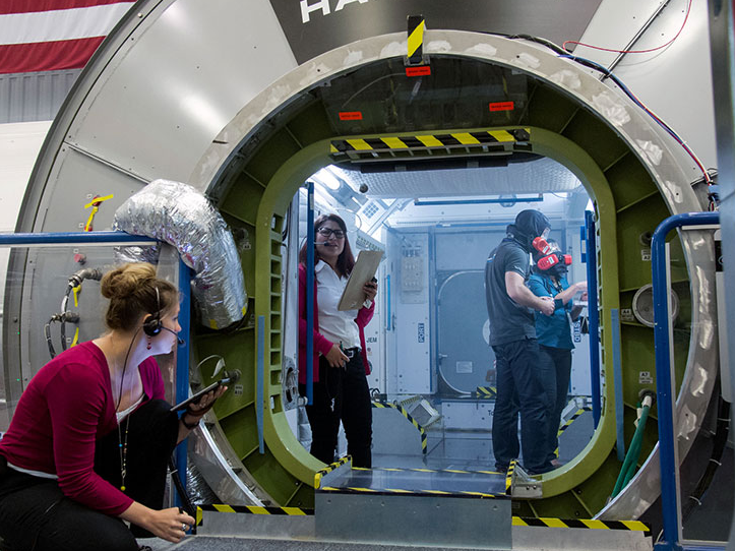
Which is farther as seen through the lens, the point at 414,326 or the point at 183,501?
the point at 414,326

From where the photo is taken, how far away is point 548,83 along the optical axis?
2958mm

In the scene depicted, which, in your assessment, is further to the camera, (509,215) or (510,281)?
(509,215)

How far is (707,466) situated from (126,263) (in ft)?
7.75

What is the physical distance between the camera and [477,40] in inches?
119

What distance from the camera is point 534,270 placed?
17.4ft

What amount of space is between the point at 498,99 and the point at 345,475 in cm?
193

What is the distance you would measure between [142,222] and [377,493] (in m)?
1.45

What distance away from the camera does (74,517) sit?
2.34 meters

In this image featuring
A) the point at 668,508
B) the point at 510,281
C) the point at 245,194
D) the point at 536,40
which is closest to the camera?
the point at 668,508

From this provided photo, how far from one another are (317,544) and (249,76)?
6.78 feet

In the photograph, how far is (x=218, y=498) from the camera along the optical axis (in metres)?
3.28

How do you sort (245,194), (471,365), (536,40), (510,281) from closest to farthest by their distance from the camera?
(536,40)
(245,194)
(510,281)
(471,365)

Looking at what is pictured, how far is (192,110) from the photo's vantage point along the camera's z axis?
11.2 feet

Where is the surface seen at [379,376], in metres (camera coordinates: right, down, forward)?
(0.16, 1.30, 9.41)

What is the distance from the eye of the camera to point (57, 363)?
2356 millimetres

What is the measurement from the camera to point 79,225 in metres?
3.46

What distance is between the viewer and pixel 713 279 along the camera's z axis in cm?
274

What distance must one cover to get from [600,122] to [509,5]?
0.73 metres

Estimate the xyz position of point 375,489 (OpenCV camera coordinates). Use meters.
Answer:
(0.03, 0.85, 2.94)

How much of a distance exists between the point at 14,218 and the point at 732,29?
454 cm

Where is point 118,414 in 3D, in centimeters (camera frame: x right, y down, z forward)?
(-90, 50, 265)

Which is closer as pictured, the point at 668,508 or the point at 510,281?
the point at 668,508
